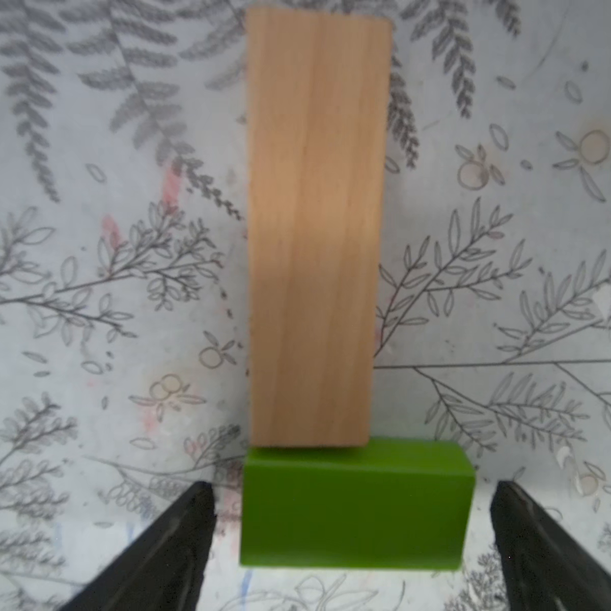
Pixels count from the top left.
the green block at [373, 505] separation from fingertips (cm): 0.8
